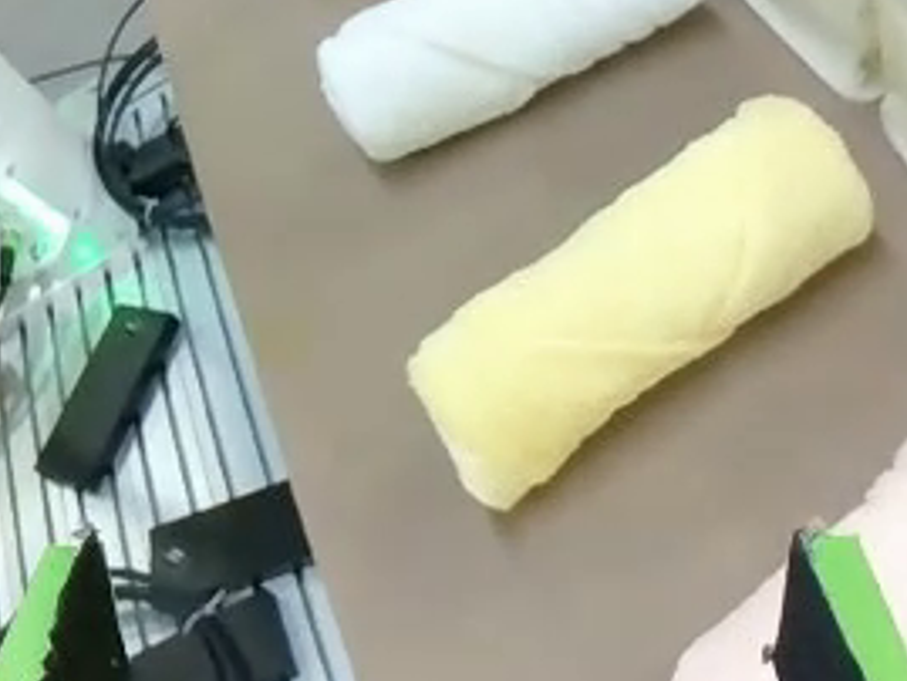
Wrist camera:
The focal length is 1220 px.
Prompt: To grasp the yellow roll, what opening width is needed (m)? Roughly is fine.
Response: 0.08 m

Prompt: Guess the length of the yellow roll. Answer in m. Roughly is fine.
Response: 0.22 m

